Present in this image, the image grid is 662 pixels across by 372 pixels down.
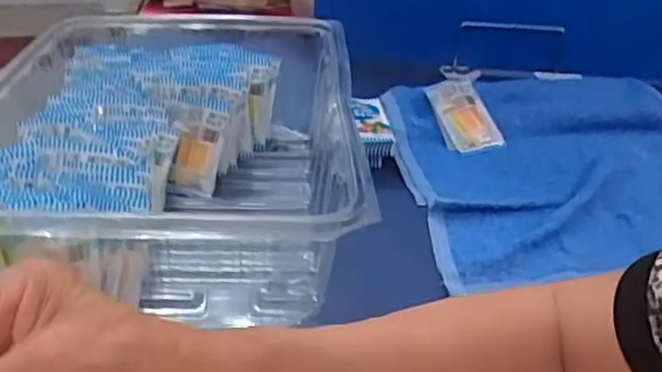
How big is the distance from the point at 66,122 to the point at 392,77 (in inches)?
25.01

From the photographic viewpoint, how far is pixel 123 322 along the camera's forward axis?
0.254 metres

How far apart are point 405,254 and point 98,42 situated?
46.3cm

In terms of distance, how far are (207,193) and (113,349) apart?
17.78 inches

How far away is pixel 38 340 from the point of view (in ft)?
0.770

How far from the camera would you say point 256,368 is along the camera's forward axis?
0.279 m

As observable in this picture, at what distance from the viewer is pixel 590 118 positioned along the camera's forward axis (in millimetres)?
847

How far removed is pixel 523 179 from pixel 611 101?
0.729ft

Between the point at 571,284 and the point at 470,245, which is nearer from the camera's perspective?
the point at 571,284

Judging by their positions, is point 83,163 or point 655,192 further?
point 655,192

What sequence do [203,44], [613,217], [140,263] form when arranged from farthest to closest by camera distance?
[203,44] > [613,217] > [140,263]

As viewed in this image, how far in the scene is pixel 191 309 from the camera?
1.757 ft

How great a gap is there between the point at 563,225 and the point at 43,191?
1.576 ft

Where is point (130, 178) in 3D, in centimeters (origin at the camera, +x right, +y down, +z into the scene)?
(-17.2, -0.7, 54.8)

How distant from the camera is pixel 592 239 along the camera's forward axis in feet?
2.146

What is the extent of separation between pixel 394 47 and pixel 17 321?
2.851 ft

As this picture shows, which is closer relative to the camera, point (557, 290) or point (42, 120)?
point (557, 290)

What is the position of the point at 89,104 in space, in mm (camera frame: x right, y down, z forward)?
(-253, -85, 666)

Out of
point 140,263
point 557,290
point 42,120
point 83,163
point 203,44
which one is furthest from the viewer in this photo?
point 203,44

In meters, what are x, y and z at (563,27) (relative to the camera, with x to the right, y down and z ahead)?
(0.324, -0.223, 0.949)

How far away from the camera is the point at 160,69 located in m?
0.736

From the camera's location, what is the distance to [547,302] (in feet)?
1.144

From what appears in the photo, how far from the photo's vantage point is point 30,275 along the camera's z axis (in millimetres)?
250
